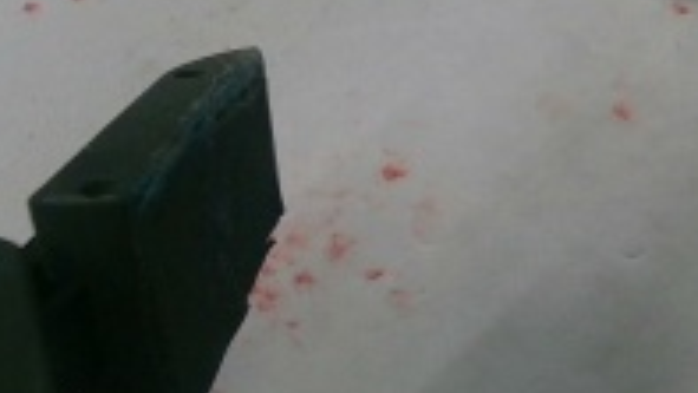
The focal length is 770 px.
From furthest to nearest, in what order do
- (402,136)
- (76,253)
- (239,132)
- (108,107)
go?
(108,107), (402,136), (239,132), (76,253)

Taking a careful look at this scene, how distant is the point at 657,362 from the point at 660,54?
0.207ft

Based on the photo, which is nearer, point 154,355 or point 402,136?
point 154,355

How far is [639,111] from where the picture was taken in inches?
5.52

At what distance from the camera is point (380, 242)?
0.143m

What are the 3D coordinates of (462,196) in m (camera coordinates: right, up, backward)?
(0.021, 0.000, -0.143)

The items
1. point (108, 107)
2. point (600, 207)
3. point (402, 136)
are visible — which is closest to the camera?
point (600, 207)

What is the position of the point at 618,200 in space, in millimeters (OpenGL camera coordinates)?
(48, -1, -133)

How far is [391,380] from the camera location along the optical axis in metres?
0.130

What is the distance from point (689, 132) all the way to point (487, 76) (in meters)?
0.042

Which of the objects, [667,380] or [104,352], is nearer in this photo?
[104,352]

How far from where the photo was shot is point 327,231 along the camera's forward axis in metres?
0.148

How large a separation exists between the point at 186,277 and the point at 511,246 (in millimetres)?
66

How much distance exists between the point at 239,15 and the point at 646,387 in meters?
0.122

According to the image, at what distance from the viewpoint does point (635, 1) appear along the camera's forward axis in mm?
153

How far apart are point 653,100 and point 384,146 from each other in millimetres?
54

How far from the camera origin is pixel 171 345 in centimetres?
8.5

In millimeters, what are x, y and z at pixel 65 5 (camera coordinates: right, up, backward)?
(-68, 47, -202)

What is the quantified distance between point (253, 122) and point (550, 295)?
0.058m

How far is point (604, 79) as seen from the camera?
14.6 centimetres

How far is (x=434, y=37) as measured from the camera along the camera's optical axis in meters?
0.164

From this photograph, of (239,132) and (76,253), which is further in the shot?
(239,132)

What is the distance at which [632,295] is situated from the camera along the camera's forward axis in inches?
4.88
